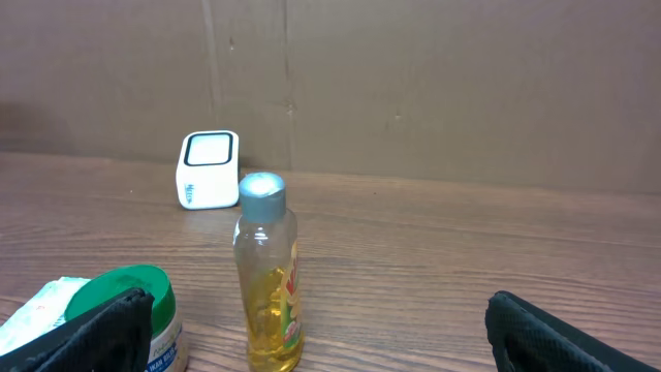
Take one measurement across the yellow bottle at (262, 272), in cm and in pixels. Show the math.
Actual size ≈ 4.1 cm
Edges: (238, 274), (296, 270)
Apparent size = √((296 − 238)² + (274 − 270)²) = 58 px
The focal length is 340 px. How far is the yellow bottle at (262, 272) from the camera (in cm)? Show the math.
Distance = focal length × actual size / apparent size = 340 × 4.1 / 58 = 24.0 cm
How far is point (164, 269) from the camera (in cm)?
38.7
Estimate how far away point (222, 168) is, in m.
0.505
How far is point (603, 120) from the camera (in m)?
0.530
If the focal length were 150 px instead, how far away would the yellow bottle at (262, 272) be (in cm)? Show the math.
Distance = focal length × actual size / apparent size = 150 × 4.1 / 58 = 10.6 cm
